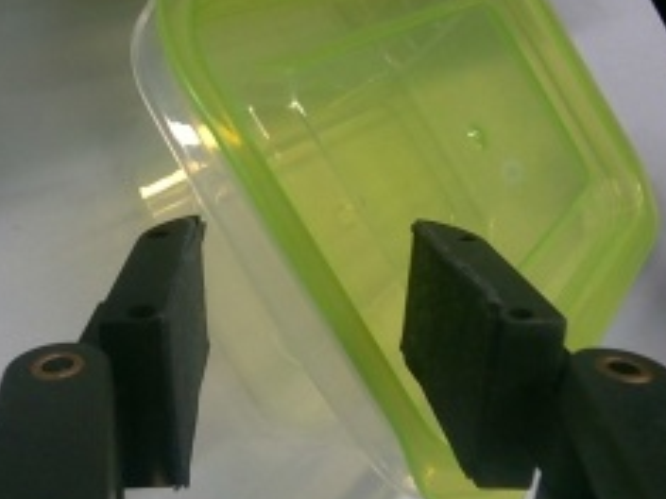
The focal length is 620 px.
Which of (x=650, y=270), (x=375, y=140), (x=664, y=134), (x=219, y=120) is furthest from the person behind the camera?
(x=664, y=134)

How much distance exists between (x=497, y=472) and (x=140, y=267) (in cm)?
5.9

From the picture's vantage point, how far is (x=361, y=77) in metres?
0.190

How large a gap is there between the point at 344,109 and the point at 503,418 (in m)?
0.122

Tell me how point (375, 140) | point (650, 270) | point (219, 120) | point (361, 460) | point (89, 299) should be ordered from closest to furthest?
point (219, 120), point (89, 299), point (361, 460), point (375, 140), point (650, 270)

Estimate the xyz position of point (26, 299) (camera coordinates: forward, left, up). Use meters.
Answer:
(0.114, 0.060, -0.010)

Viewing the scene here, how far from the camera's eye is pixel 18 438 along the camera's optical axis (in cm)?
5.7

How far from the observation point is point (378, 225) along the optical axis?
0.185 meters

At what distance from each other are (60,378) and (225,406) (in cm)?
7.1

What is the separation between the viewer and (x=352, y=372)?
0.096 meters

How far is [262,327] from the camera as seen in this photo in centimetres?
15.0

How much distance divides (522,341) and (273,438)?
7.8 cm

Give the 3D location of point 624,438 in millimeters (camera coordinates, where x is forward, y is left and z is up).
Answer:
(65, -30, -19)

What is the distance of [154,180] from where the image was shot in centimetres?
14.4

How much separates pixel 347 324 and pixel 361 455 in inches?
2.89

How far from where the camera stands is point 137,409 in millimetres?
76

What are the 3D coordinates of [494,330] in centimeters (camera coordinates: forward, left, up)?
(8.1, -2.0, -1.1)

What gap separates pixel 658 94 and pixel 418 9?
0.978ft

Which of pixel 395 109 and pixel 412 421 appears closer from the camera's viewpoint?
pixel 412 421

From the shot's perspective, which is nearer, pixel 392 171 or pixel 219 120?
pixel 219 120

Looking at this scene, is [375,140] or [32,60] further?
[375,140]

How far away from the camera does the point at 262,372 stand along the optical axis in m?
0.145

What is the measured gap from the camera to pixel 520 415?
0.084 metres
